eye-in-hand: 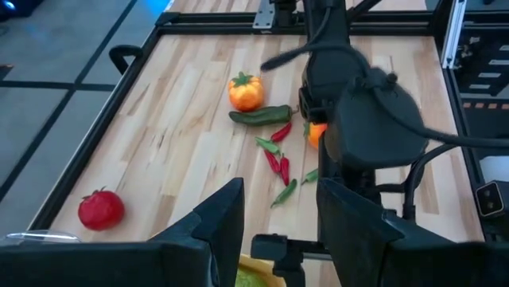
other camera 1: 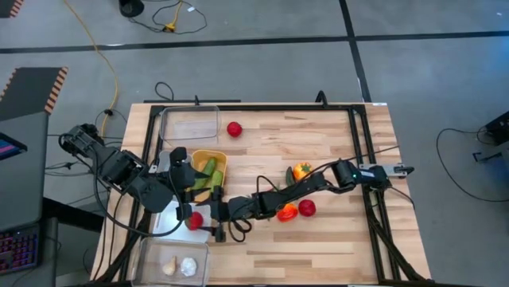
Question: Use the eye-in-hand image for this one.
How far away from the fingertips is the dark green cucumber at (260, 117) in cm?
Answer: 41.5

